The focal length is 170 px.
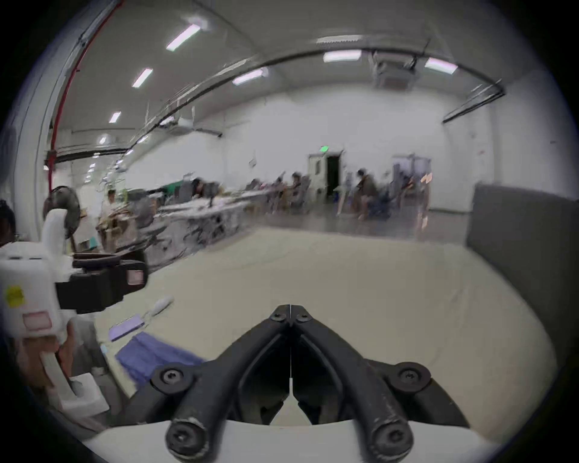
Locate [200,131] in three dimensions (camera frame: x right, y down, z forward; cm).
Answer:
(-419.3, -471.6, 648.4)

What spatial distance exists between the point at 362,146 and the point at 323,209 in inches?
120.19

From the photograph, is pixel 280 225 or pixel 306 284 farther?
pixel 280 225

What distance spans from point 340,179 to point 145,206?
6.419m

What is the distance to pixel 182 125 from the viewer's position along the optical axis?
449.3cm

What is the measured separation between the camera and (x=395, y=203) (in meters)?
5.729

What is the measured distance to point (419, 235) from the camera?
2747 mm

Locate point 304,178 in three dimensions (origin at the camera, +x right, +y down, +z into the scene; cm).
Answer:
(41.4, -144.2, 450.3)

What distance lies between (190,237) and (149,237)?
849mm

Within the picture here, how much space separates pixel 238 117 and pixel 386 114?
676.7 centimetres

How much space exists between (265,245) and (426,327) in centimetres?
100.2

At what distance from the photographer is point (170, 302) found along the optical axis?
0.551m

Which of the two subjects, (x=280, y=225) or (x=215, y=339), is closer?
(x=215, y=339)

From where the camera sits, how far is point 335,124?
19.253 ft

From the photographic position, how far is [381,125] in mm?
5209

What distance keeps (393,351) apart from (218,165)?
9.722 metres

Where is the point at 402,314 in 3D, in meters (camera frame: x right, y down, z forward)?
(0.385, 0.282, 0.457)

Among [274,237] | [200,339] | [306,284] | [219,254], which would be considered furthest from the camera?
[274,237]

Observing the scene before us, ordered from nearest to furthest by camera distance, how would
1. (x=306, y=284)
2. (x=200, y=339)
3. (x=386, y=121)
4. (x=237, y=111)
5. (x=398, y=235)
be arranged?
(x=200, y=339) → (x=306, y=284) → (x=398, y=235) → (x=386, y=121) → (x=237, y=111)

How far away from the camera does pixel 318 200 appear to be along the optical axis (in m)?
6.955

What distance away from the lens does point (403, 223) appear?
3.694m

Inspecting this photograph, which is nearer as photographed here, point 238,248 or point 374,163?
point 238,248

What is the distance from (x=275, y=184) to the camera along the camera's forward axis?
221.25 inches
